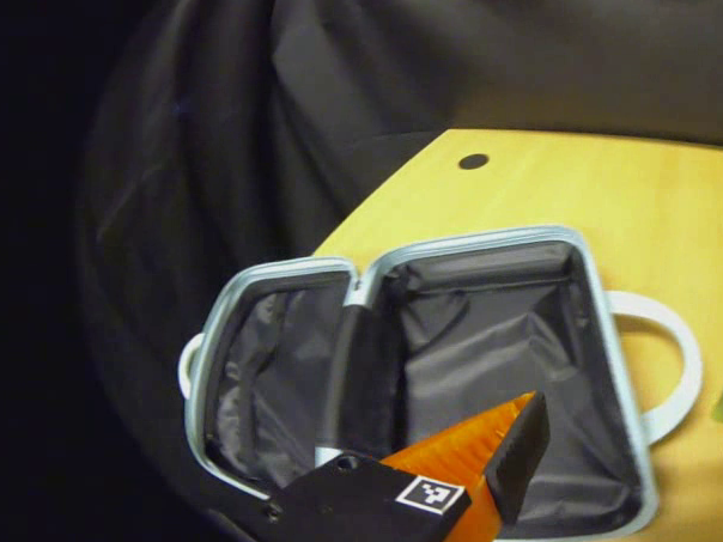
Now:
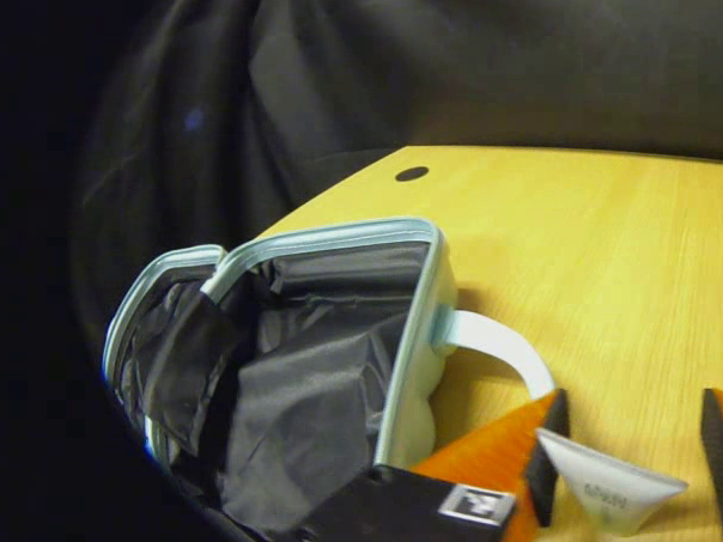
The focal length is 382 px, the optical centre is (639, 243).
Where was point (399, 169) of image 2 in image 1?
[458, 156]
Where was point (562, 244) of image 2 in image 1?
[637, 230]
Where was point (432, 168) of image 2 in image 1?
[491, 155]
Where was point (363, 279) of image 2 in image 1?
[500, 272]
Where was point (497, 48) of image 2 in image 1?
[547, 49]
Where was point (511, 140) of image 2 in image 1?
[557, 128]
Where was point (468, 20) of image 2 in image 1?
[518, 22]
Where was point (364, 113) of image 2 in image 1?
[404, 101]
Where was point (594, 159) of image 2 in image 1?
[634, 148]
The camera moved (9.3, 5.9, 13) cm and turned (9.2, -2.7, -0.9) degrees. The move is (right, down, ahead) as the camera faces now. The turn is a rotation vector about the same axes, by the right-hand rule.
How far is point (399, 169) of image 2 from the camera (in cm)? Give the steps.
Same point in image 1: (458, 156)
Lens distortion: too large to triangulate
Estimated depth ≈ 54.3 cm
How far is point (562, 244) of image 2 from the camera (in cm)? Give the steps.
Same point in image 1: (637, 230)
Lens distortion: small
With the camera's turn undone = (637, 230) rotated by (-9.2, 2.7, 0.9) degrees = (655, 292)
Shift in x = 655 - 562 = 93 px
Pixels from centre = 655 - 639 = 16 px
Depth = (focal length × move right - pixels from centre × move ahead) / shift = (382 × 9.3 - 16 × 13) / 93 = (3552.6 - 208) / 93 = 3344.6 / 93 = 36.0 cm
